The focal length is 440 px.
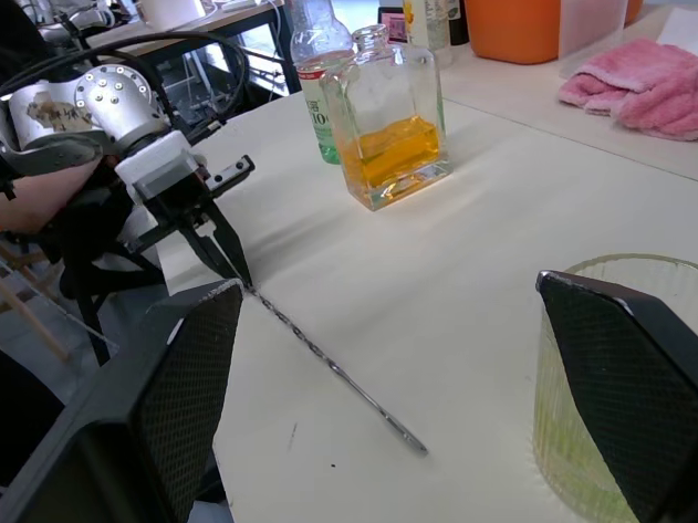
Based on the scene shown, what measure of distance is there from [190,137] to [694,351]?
350 millimetres

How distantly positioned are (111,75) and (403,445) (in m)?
0.311

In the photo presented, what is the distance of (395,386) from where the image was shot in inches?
9.97

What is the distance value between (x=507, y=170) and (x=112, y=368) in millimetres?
398

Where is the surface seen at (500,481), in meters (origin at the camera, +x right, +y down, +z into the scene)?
(0.071, 0.103, 0.201)

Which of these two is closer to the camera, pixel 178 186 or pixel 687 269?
pixel 687 269

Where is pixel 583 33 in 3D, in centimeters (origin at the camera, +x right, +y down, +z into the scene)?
(27.0, -26.2, 48.9)

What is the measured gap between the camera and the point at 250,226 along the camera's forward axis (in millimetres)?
426

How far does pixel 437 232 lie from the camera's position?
1.161 ft

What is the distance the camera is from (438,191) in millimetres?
400

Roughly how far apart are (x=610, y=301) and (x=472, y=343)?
195 mm

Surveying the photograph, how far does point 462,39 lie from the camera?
0.699 meters

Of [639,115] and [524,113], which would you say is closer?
[639,115]

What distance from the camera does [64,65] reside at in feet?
1.002

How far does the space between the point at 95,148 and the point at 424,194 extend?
270mm

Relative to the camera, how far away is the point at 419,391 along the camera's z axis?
247mm

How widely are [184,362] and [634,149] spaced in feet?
1.419

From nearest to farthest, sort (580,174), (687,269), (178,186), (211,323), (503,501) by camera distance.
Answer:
(211,323)
(687,269)
(503,501)
(178,186)
(580,174)

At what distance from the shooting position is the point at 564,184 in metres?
0.365

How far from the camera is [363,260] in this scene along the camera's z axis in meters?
0.348

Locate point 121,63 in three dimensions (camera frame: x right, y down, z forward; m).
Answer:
(-0.182, -0.158, 0.341)

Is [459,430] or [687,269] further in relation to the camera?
[459,430]

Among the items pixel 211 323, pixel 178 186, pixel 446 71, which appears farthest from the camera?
pixel 446 71
